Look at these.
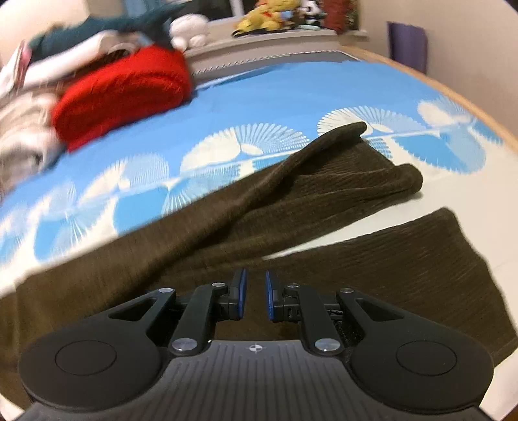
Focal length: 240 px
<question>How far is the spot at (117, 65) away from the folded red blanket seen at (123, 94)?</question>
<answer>I'd say 0.138 meters.</answer>
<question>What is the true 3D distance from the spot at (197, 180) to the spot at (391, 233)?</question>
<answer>Roughly 0.345 meters in a straight line.</answer>
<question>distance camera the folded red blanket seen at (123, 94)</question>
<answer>The folded red blanket seen at (123, 94) sits about 0.664 meters away.</answer>
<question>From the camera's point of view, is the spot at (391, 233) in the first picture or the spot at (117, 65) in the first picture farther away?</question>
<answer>The spot at (117, 65) in the first picture, I'd say.</answer>
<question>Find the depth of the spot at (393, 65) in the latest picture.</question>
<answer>The spot at (393, 65) in the latest picture sits about 0.739 meters away.</answer>
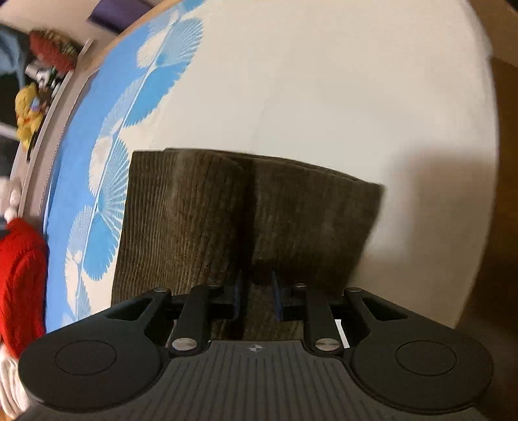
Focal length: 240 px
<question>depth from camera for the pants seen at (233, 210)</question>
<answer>The camera is 0.132 meters from the pants seen at (233, 210).</answer>
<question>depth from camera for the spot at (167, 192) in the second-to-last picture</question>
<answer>The camera is 0.441 meters from the spot at (167, 192) in the second-to-last picture.</answer>
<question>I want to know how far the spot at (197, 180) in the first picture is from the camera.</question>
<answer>Roughly 0.448 meters from the viewpoint.</answer>
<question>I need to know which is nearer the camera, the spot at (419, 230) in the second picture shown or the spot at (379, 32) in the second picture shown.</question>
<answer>That's the spot at (419, 230) in the second picture shown.</answer>
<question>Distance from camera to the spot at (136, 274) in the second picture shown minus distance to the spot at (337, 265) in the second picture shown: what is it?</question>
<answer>The spot at (136, 274) in the second picture shown is farther by 0.060 meters.</answer>
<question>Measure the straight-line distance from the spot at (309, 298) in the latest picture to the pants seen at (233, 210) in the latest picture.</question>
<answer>I'd say 0.065 meters.</answer>
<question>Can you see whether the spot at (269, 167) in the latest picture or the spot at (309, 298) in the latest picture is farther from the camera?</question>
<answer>The spot at (269, 167) in the latest picture is farther.</answer>
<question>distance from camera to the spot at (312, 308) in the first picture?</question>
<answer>Somewhere near 0.079 meters.</answer>
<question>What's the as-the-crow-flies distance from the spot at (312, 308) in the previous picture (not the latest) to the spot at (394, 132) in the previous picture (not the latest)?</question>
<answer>Approximately 0.516 meters.</answer>
